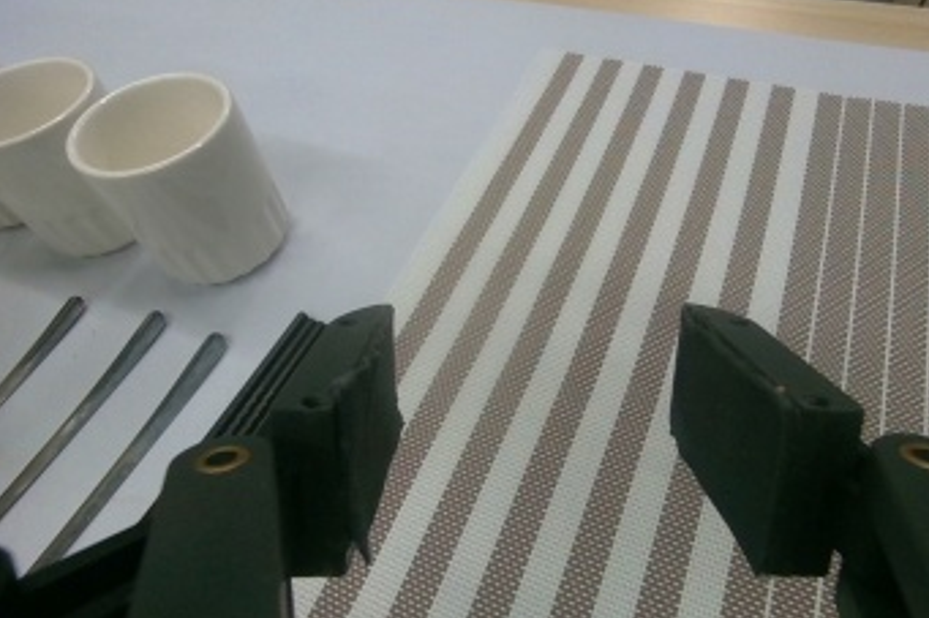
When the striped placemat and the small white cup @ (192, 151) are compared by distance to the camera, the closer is the small white cup.
